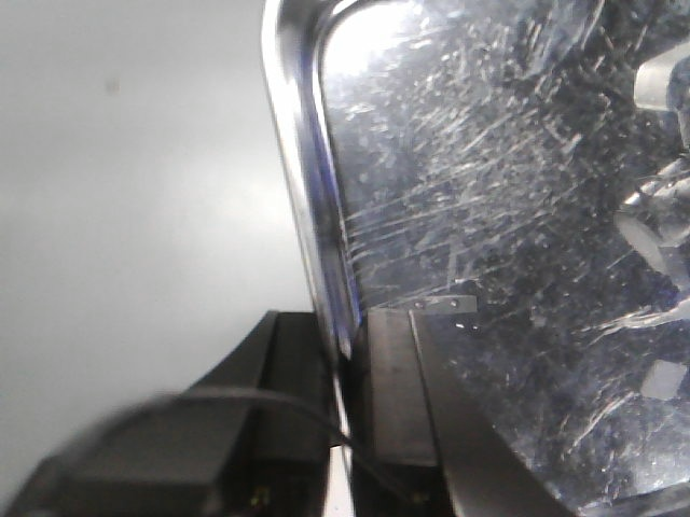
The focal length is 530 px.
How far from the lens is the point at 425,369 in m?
0.098

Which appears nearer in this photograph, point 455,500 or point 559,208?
point 455,500

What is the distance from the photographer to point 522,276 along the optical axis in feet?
0.528

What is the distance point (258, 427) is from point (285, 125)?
8.7cm

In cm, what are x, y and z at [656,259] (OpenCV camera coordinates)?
(9.6, 0.7, 16.0)

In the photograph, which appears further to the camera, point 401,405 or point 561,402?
point 561,402

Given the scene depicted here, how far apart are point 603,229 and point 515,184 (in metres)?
0.029

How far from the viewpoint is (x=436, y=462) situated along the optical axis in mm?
73

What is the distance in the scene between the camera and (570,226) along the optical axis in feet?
0.520

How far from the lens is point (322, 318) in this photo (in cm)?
11.8

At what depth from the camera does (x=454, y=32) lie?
5.82 inches

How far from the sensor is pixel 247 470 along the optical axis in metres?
0.073

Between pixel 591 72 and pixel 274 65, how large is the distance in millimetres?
89

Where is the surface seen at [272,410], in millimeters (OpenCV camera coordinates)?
(-9, 27, 83)

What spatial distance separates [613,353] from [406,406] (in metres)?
0.110

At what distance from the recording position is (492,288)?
0.530 feet
